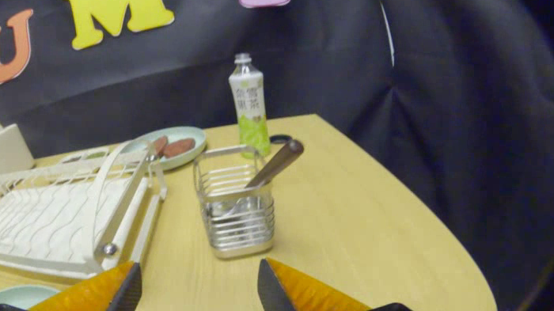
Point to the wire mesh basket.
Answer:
(235,214)

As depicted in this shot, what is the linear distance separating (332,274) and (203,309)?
0.13m

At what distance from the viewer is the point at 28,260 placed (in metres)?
0.14

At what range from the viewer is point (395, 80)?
2.598ft

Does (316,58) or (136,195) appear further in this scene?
(316,58)

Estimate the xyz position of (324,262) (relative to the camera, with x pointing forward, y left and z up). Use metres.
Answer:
(0.237, -0.056, -0.121)

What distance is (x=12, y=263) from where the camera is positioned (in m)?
0.14

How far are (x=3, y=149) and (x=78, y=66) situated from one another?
383 millimetres

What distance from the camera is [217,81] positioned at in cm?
71.1

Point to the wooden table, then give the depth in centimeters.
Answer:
[362, 229], 28.3 centimeters

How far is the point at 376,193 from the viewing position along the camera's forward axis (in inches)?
13.87

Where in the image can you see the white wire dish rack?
(44,218)

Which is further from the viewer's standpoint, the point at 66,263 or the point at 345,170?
the point at 345,170

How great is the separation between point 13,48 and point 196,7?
0.68 m

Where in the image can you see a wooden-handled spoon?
(276, 164)

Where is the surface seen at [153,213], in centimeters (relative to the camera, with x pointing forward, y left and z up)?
(30.0, 16.0, -8.9)

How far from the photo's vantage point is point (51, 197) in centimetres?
33.3

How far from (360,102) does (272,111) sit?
0.32 metres

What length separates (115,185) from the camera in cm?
38.8

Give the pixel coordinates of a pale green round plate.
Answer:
(8, 296)

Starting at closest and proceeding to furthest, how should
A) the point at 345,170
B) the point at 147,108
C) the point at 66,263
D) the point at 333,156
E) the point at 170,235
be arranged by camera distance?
the point at 66,263 < the point at 170,235 < the point at 345,170 < the point at 333,156 < the point at 147,108

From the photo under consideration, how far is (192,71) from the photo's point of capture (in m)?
0.68
